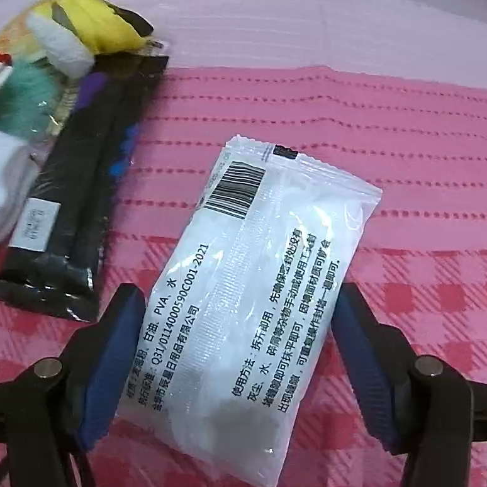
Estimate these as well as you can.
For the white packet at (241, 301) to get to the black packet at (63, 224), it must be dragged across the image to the left.
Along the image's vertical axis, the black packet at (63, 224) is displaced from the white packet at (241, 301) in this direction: up.
